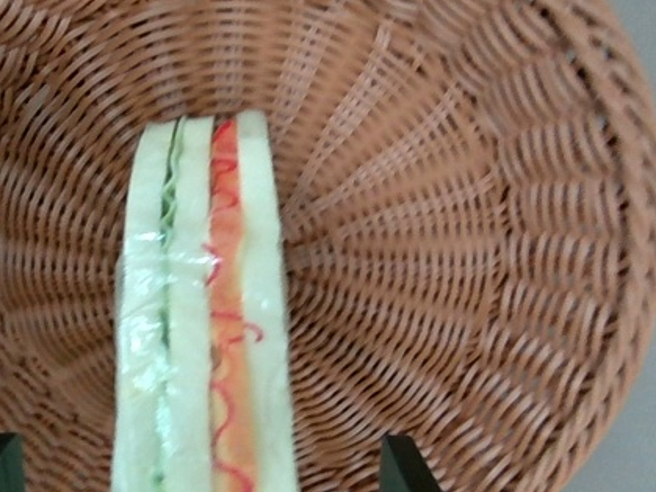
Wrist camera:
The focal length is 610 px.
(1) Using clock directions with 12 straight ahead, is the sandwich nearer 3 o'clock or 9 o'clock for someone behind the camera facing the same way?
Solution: 9 o'clock
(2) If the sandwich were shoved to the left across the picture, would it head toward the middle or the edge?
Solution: the edge
